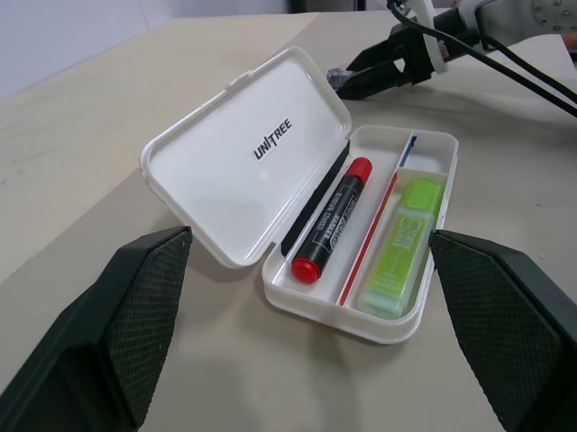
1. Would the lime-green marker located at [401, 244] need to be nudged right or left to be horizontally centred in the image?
Left
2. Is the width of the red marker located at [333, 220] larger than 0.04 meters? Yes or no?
No
